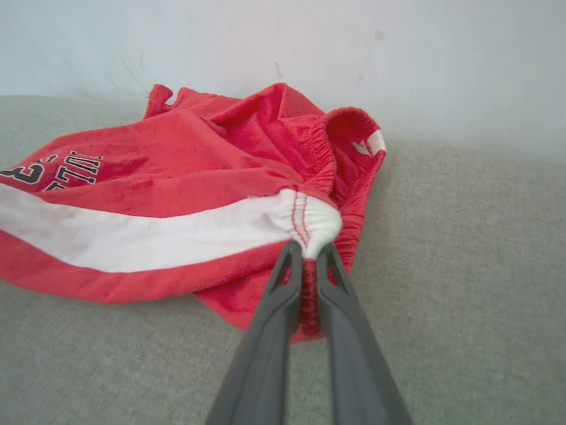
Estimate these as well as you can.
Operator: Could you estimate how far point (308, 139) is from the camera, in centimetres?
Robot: 20.9
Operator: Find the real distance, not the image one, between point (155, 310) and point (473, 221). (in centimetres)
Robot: 20.4
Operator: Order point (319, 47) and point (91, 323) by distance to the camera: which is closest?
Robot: point (91, 323)
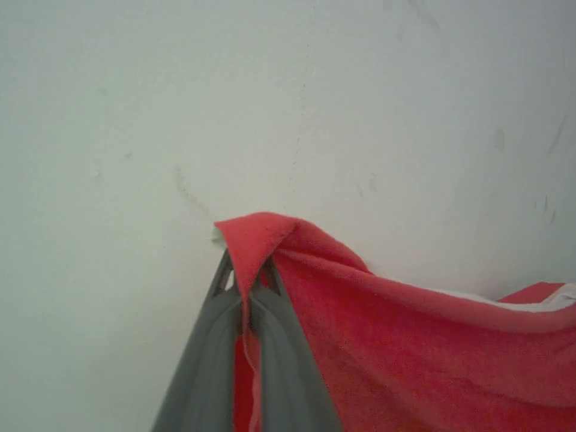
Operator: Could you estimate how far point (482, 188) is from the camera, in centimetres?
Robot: 22.1
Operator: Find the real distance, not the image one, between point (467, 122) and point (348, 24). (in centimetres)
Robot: 10.1
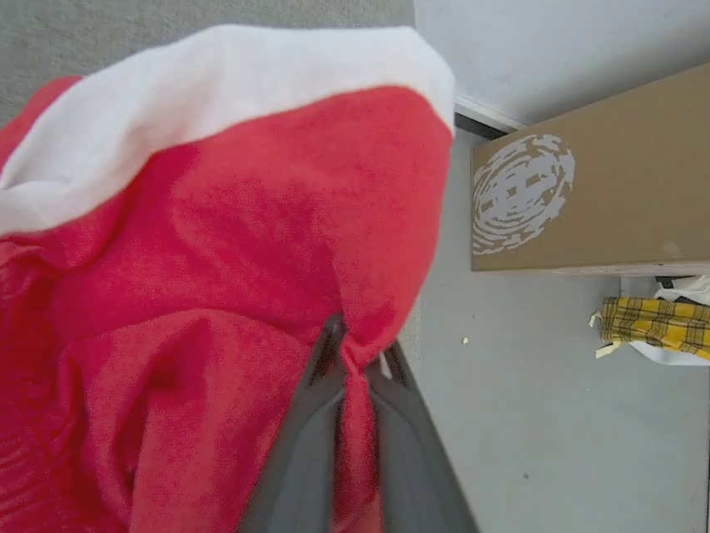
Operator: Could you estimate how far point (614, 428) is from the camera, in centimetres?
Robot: 104.3
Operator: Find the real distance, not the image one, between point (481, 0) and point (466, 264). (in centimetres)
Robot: 46.2
